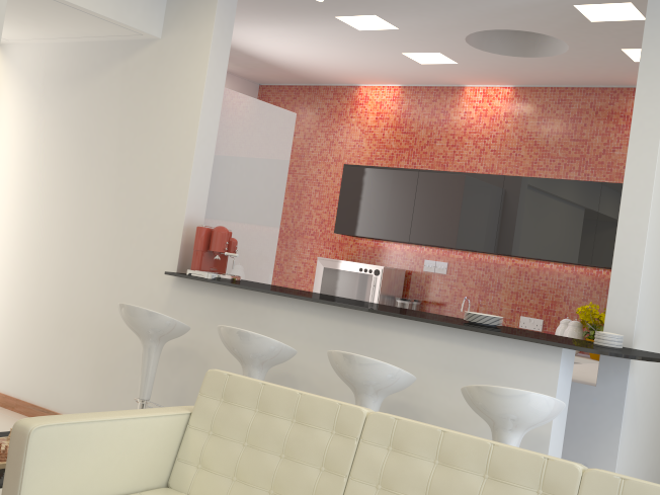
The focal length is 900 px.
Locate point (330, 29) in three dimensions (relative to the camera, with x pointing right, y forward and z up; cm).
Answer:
(0, 688, 168)

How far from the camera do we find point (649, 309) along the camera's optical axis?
4951mm

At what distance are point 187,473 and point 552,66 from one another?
15.8ft

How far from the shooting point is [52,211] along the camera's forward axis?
6497 millimetres

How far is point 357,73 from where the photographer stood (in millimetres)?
8339

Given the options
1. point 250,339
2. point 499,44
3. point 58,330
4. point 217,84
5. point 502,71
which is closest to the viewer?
point 250,339

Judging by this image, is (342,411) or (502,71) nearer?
(342,411)

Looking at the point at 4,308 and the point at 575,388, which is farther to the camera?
the point at 4,308

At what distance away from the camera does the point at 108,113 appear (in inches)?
246

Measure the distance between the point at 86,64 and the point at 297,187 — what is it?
10.4ft

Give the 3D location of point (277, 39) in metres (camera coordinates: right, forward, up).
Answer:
(-0.44, 7.45, 1.74)

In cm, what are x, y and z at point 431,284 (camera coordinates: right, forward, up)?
(92, 821, -34)

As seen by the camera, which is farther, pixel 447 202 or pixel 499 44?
pixel 447 202

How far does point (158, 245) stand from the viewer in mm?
5861

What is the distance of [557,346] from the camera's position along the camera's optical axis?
167 inches

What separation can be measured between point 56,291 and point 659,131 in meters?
4.14

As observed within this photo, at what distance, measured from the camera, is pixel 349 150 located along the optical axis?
8.84 metres

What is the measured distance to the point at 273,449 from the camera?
3.39 meters

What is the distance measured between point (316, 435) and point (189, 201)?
2.78 metres

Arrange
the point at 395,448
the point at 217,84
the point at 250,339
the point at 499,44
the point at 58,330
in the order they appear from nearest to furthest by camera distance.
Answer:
the point at 395,448 → the point at 250,339 → the point at 217,84 → the point at 58,330 → the point at 499,44

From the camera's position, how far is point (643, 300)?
4.83 m

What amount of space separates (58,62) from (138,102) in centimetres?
98

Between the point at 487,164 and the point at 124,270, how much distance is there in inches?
140
